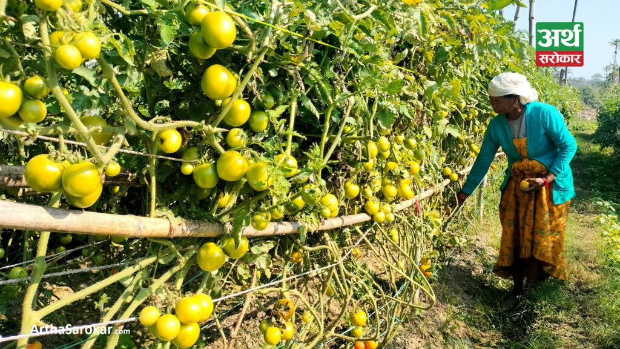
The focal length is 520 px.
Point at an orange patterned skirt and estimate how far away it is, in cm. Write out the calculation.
Pixel: (531, 223)
Edge pixels: (522, 138), (537, 277)
Size in the image = √((537 − 522)² + (277 − 138)²) = 140 px
True size ≈ 91.4 cm
Distance = focal length × true size / size in the image = 520 × 91.4 / 140 = 339.5 cm
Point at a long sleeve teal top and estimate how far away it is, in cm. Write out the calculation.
Pixel: (539, 149)
Edge pixels: (478, 154), (576, 145)
Size in the image = √((576 − 478)² + (154 − 145)²) = 98 px
True size ≈ 61.2 cm
Distance = focal length × true size / size in the image = 520 × 61.2 / 98 = 324.7 cm
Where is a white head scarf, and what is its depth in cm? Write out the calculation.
Pixel: (513, 87)
Edge pixels: (488, 82), (537, 93)
Size in the image = √((537 − 488)² + (93 − 82)²) = 50 px
True size ≈ 30.4 cm
Distance = focal length × true size / size in the image = 520 × 30.4 / 50 = 316.2 cm
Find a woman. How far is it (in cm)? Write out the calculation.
Pixel: (535, 168)
Edge pixels: (518, 74), (535, 283)
Size in the image = √((535 − 518)² + (283 − 74)²) = 210 px
True size ≈ 134.1 cm
Distance = focal length × true size / size in the image = 520 × 134.1 / 210 = 332.1 cm
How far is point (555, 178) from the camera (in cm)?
322.6
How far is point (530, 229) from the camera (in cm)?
339.5
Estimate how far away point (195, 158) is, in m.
1.725
